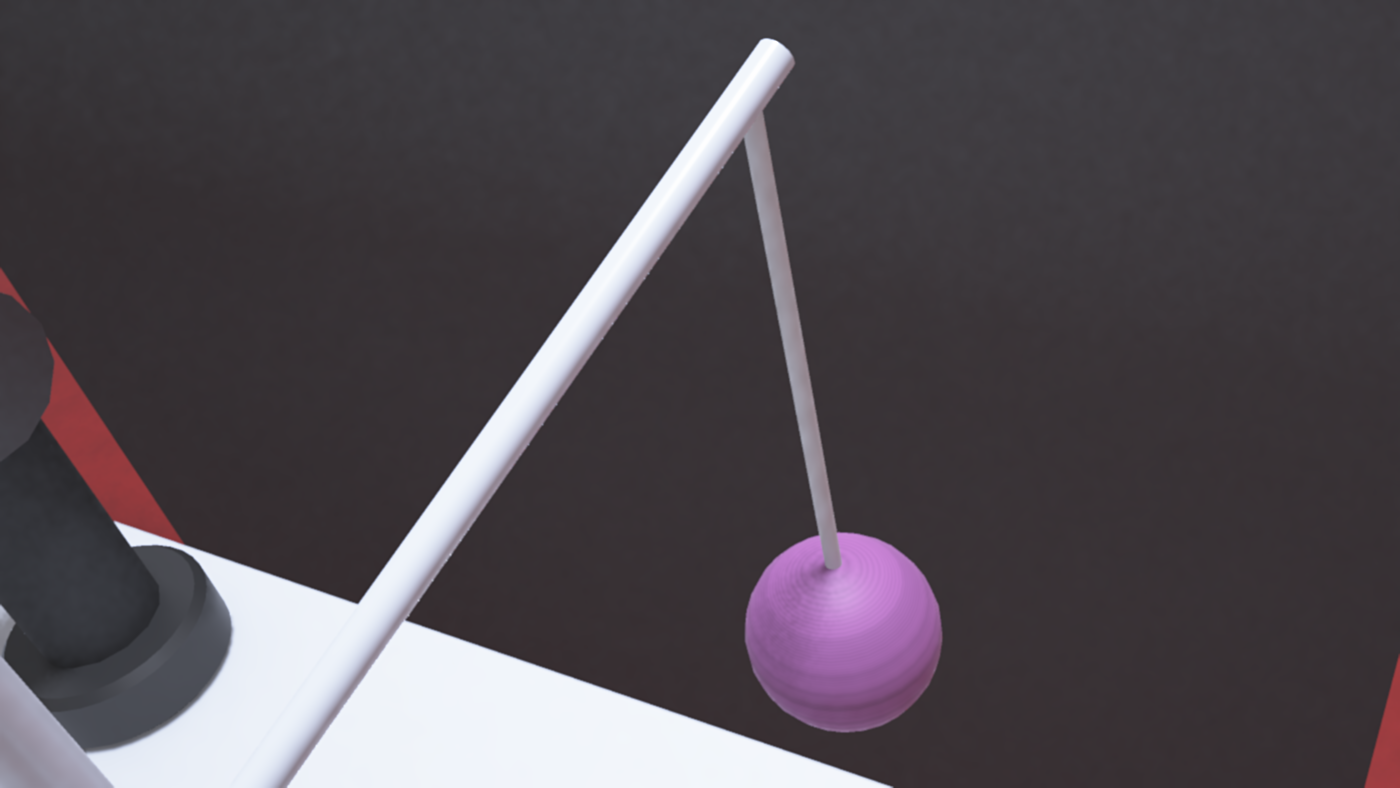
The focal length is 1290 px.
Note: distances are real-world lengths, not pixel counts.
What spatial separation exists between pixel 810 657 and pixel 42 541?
0.38m

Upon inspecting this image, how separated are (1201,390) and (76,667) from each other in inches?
20.96

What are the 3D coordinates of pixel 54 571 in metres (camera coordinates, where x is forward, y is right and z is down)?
(0.529, -0.264, 0.073)

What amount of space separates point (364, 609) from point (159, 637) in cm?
44.1

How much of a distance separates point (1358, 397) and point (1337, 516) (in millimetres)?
79

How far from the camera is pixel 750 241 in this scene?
0.70 m

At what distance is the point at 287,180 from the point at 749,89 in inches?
29.01

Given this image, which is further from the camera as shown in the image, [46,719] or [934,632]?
[934,632]

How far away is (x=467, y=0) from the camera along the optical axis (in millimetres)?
685

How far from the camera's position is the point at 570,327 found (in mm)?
186

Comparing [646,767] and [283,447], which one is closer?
[646,767]

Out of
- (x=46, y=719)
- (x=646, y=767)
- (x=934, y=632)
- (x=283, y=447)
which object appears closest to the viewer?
(x=46, y=719)

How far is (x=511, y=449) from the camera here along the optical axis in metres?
0.18

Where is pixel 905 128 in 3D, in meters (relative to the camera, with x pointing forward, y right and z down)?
(0.608, 0.097, -0.125)

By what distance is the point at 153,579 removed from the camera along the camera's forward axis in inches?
23.07

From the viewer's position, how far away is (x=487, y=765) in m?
0.53

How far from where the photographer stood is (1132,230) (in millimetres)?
587

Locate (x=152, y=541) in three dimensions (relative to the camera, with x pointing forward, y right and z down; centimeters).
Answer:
(66.8, -28.3, 7.6)

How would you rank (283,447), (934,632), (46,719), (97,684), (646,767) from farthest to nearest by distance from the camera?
1. (283,447)
2. (97,684)
3. (646,767)
4. (934,632)
5. (46,719)

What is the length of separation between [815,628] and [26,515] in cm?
38.0

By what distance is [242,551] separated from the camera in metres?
1.34

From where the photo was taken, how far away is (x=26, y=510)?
510 mm
